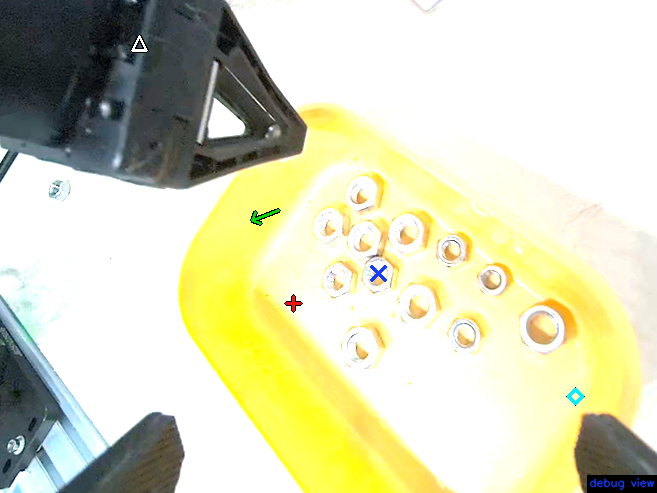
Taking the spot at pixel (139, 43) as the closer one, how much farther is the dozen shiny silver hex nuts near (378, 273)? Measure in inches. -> The depth gap between the spot at pixel (139, 43) and the farther dozen shiny silver hex nuts near (378, 273) is 6.6 inches.
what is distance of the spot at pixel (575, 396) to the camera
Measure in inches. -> The camera depth at the spot at pixel (575, 396) is 8.9 inches.
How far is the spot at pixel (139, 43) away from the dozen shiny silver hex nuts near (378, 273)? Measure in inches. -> From the spot at pixel (139, 43) to the dozen shiny silver hex nuts near (378, 273) it is 8.0 inches.
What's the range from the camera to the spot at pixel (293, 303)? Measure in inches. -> The distance between the lens and the spot at pixel (293, 303) is 12.6 inches.
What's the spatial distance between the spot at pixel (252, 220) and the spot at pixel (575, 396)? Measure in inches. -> Going straight from the spot at pixel (252, 220) to the spot at pixel (575, 396) covers 9.0 inches.
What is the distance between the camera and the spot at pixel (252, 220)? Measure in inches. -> The distance from the camera to the spot at pixel (252, 220) is 12.4 inches.
